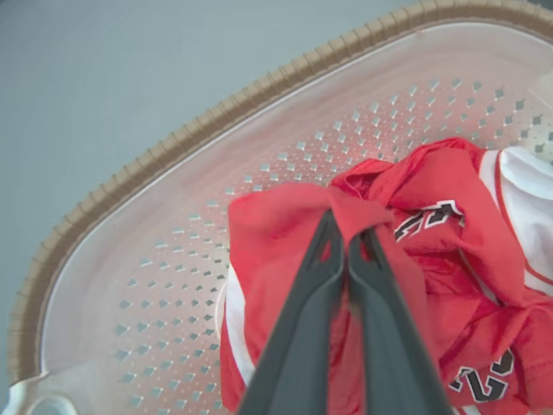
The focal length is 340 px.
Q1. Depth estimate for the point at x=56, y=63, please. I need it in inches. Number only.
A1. 18.1

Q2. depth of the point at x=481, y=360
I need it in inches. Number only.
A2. 7.3

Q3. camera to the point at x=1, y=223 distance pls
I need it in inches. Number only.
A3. 16.6

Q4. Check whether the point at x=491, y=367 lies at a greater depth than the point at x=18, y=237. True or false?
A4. false

